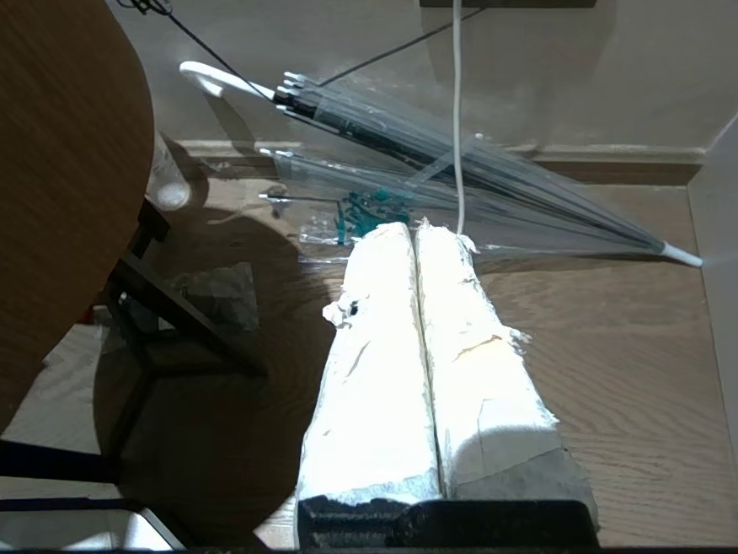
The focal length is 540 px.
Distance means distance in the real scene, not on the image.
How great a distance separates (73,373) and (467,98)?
65.1 centimetres

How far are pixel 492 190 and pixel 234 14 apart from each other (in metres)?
0.362

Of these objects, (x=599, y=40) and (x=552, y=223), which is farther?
(x=552, y=223)

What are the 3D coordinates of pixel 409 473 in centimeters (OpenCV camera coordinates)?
(0.5, 2.4, 6.7)

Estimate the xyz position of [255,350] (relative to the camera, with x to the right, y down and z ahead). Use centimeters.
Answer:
(-15.7, 10.2, 74.7)

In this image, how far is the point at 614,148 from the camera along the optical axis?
0.756 metres

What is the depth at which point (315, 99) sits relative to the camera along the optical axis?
0.646 meters

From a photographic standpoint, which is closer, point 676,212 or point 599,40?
point 599,40

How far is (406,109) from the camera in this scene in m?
0.672

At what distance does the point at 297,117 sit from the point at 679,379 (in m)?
0.594

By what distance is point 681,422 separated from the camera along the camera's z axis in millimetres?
684

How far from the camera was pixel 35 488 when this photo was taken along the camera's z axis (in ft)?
2.241

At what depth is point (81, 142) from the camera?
0.895 feet

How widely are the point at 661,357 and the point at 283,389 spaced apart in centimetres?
50.1

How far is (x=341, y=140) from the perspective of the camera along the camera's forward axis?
28.16 inches

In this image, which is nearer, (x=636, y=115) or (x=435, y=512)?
(x=435, y=512)

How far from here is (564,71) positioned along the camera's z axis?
0.626m

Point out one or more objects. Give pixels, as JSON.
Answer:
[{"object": "clear folded umbrella", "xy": [464, 187]}]
